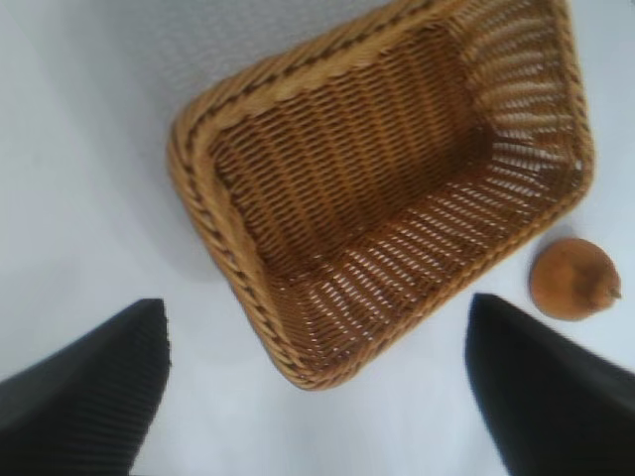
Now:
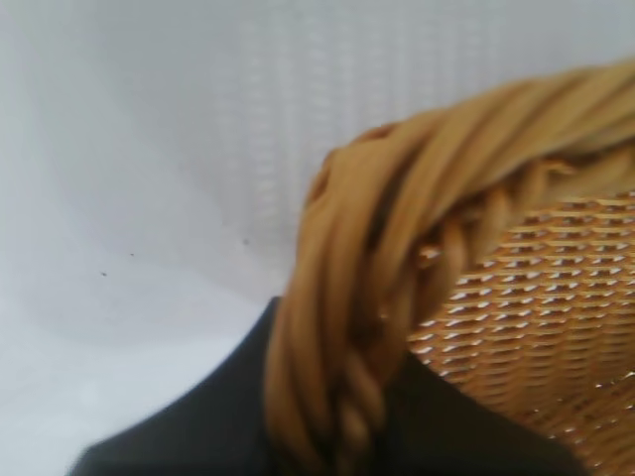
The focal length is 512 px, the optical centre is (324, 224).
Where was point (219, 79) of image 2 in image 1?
[224, 44]
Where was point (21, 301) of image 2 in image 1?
[91, 164]
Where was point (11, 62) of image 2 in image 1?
[112, 15]
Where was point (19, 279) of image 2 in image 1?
[93, 148]
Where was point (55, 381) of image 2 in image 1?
[102, 224]
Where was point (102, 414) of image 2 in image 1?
[128, 255]
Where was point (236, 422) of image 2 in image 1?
on the gripper
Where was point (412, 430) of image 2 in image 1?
on the gripper
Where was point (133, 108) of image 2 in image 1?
[175, 52]
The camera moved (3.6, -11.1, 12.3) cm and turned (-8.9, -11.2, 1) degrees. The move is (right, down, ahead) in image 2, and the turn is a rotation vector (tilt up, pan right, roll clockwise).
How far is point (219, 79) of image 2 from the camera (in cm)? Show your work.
In image 1: (224, 44)
Lens distortion: small
With the camera's turn undone = (224, 44) rotated by (8.9, 11.2, -1) degrees = (318, -46)
Shift in y = -46 - 79 = -125 px
Pixels from centre = -46 - 224 = -270 px
Depth = (focal length * move down - pixels from centre * move ahead) / shift = (512 * (-11.1) - (-270) * 12.3) / (-125) = (-5683.2 - (-3321)) / (-125) = -2362.2 / (-125) = 18.9 cm
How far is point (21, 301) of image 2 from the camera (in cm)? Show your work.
In image 1: (91, 164)
Lens distortion: small
With the camera's turn undone = (91, 164) rotated by (8.9, 11.2, -1) degrees = (197, 91)
Shift in y = 91 - 301 = -210 px
Pixels from centre = 91 - 224 = -133 px
Depth = (focal length * move down - pixels from centre * move ahead) / shift = (512 * (-11.1) - (-133) * 12.3) / (-210) = (-5683.2 - (-1635.9)) / (-210) = -4047.3 / (-210) = 19.3 cm
